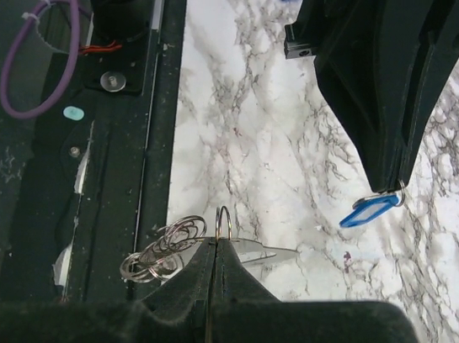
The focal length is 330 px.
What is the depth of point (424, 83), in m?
0.15
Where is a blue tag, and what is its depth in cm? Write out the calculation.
Position in the image: (367, 209)
Endpoints: (361, 199), (373, 218)
Size in pixels = sqrt((373 - 361)**2 + (218 - 199)**2) = 22 px
Real size ~ 1.4 cm
Distance = focal length * real size / size in pixels = 330 * 1.4 / 22 = 21.0 cm
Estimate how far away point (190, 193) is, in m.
0.38
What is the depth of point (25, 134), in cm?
36.6
